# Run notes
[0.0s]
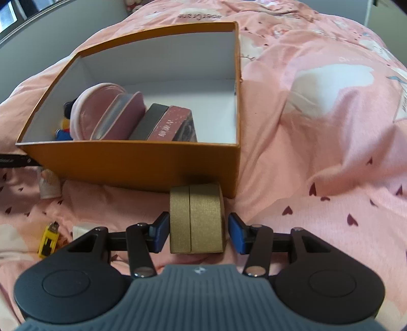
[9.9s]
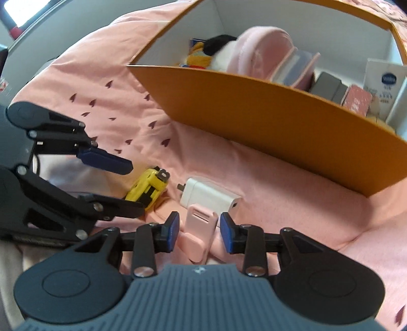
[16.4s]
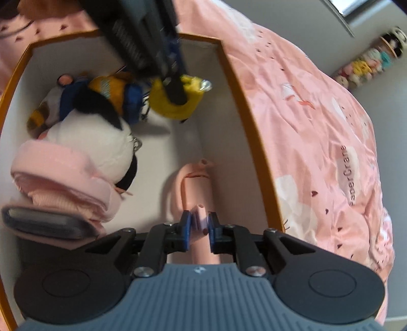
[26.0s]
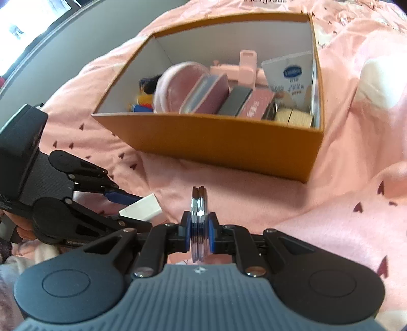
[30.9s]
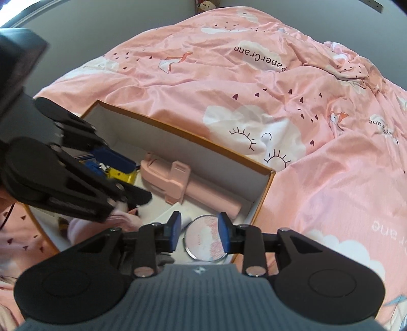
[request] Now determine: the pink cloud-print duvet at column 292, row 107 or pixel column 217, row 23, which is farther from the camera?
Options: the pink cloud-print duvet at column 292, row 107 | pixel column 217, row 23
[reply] pixel column 217, row 23
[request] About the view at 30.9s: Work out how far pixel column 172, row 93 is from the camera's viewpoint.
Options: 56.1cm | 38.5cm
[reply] 38.5cm
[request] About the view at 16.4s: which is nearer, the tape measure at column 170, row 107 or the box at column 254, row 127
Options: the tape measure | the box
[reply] the box
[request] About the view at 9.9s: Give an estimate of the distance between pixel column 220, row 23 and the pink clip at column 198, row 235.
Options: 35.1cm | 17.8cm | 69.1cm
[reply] 35.1cm
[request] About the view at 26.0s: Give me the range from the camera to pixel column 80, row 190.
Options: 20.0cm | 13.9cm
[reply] 20.0cm
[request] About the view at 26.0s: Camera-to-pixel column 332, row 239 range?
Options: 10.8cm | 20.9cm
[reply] 10.8cm
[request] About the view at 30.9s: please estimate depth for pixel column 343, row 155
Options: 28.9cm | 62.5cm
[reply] 28.9cm
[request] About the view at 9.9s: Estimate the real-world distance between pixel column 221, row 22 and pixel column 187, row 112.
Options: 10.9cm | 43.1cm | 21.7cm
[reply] 21.7cm
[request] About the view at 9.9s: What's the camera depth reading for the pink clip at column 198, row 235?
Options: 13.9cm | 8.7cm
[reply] 13.9cm
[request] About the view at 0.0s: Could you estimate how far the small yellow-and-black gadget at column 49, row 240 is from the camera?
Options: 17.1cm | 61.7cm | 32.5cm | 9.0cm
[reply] 17.1cm
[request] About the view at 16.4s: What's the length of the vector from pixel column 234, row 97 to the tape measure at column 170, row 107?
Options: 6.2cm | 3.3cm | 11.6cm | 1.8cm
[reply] 6.2cm
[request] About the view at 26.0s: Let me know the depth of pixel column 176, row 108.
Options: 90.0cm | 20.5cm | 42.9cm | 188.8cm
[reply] 20.5cm
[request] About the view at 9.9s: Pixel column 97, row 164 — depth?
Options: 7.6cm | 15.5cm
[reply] 15.5cm
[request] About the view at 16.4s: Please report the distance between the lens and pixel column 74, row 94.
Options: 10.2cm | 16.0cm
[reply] 16.0cm
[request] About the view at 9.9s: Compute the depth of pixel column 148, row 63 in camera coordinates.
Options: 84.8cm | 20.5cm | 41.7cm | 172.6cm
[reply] 20.5cm
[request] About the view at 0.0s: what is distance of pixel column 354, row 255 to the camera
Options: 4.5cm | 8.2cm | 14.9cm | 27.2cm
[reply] 8.2cm
